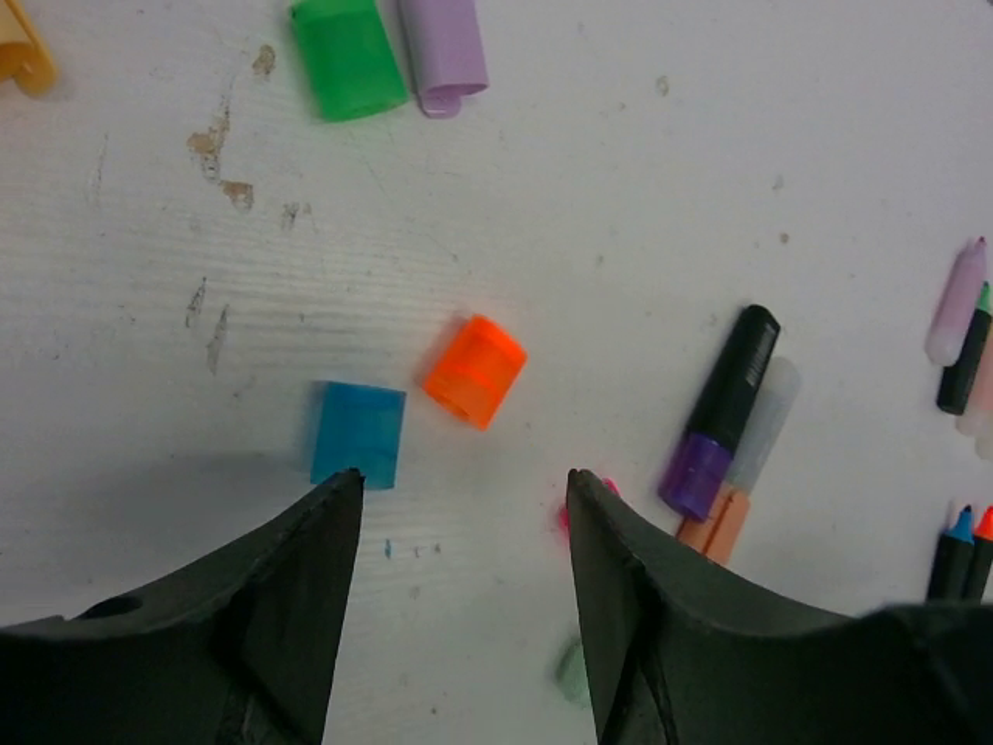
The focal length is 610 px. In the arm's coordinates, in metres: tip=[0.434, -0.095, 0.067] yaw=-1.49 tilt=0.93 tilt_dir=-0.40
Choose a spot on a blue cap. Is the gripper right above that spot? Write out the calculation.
Blue cap: at (363, 415)
Going straight down, the gripper lands at: (401, 450)
Error right in the image ≈ -0.012 m
Error up in the image ≈ 0.011 m
Image right, in the arm's axes = (cos(yaw), sin(yaw)) = (cos(-1.49), sin(-1.49)) = (0.081, -0.997)
Image up, in the arm's axes = (-sin(yaw), cos(yaw)) = (0.997, 0.081)
Move = error right × image right + error up × image up = -0.012 × (0.081, -0.997) + 0.011 × (0.997, 0.081) = (0.010, 0.013) m
New position = tip + move = (0.434, -0.095) + (0.010, 0.013) = (0.444, -0.082) m
Length of the move = √(0.010² + 0.013²) = 0.016 m
Lined up (within 0.02 m)? 0.016 < 0.02, so yes
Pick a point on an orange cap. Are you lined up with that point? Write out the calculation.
Orange cap: at (470, 381)
Going straight down, the gripper lands at: (401, 450)
Error right in the image ≈ 0.024 m
Error up in the image ≈ 0.020 m
Image right, in the arm's axes = (cos(yaw), sin(yaw)) = (cos(-1.49), sin(-1.49)) = (0.081, -0.997)
Image up, in the arm's axes = (-sin(yaw), cos(yaw)) = (0.997, 0.081)
Move = error right × image right + error up × image up = 0.024 × (0.081, -0.997) + 0.020 × (0.997, 0.081) = (0.022, -0.022) m
New position = tip + move = (0.434, -0.095) + (0.022, -0.022) = (0.456, -0.117) m
Length of the move = √(0.022² + (-0.022)²) = 0.031 m
Lined up (within 0.02 m)? 0.031 ≥ 0.02, so no
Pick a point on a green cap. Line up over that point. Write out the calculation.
Green cap: at (346, 53)
Going straight down, the gripper lands at: (401, 450)
Error right in the image ≈ -0.017 m
Error up in the image ≈ 0.114 m
Image right, in the arm's axes = (cos(yaw), sin(yaw)) = (cos(-1.49), sin(-1.49)) = (0.081, -0.997)
Image up, in the arm's axes = (-sin(yaw), cos(yaw)) = (0.997, 0.081)
Move = error right × image right + error up × image up = -0.017 × (0.081, -0.997) + 0.114 × (0.997, 0.081) = (0.112, 0.026) m
New position = tip + move = (0.434, -0.095) + (0.112, 0.026) = (0.546, -0.069) m
Length of the move = √(0.112² + 0.026²) = 0.115 m
Lined up already (within 0.02 m)? 0.115 ≥ 0.02, so no
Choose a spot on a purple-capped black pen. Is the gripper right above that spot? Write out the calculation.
Purple-capped black pen: at (702, 461)
Going straight down, the gripper lands at: (401, 450)
Error right in the image ≈ 0.140 m
Error up in the image ≈ -0.018 m
Image right, in the arm's axes = (cos(yaw), sin(yaw)) = (cos(-1.49), sin(-1.49)) = (0.081, -0.997)
Image up, in the arm's axes = (-sin(yaw), cos(yaw)) = (0.997, 0.081)
Move = error right × image right + error up × image up = 0.140 × (0.081, -0.997) + (-0.018) × (0.997, 0.081) = (-0.007, -0.141) m
New position = tip + move = (0.434, -0.095) + (-0.007, -0.141) = (0.427, -0.236) m
Length of the move = √((-0.007)² + (-0.141)²) = 0.141 m
Lined up (within 0.02 m)? 0.141 ≥ 0.02, so no
